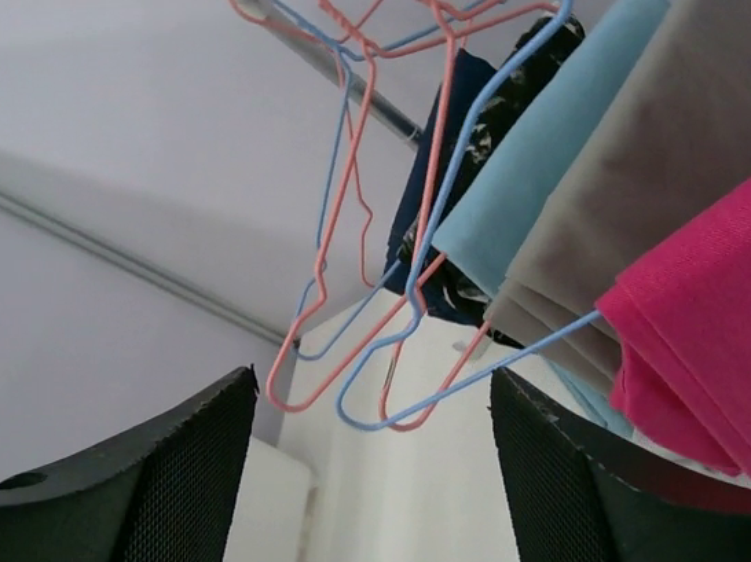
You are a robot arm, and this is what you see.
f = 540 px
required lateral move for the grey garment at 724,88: right
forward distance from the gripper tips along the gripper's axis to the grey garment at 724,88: 0.228 m
